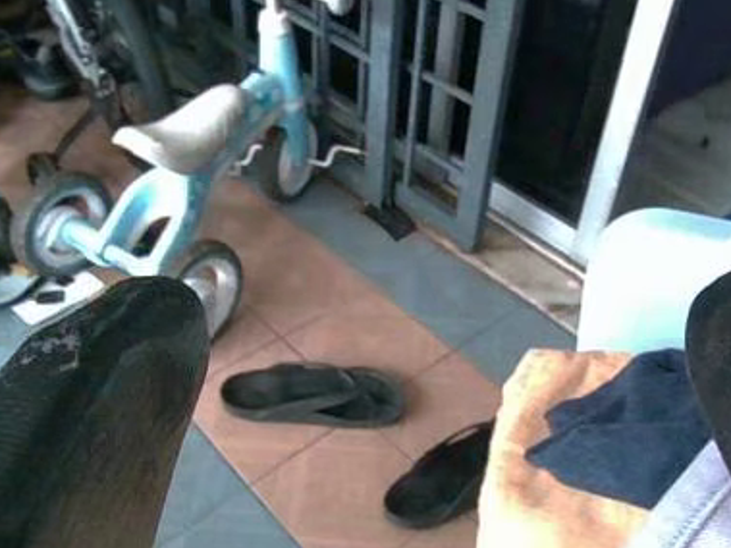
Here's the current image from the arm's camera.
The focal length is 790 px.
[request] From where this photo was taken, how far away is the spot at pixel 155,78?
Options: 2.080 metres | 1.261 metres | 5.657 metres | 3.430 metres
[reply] 1.261 metres
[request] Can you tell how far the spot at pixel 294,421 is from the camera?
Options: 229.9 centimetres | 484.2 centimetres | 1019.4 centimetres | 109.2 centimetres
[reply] 109.2 centimetres
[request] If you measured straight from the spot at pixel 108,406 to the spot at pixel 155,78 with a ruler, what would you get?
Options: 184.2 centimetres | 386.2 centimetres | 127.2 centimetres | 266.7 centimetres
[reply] 127.2 centimetres
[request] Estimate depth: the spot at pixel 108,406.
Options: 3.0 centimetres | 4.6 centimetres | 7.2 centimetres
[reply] 7.2 centimetres
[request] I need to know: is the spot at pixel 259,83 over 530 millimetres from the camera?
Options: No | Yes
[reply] Yes
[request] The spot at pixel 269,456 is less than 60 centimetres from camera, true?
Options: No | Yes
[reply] No
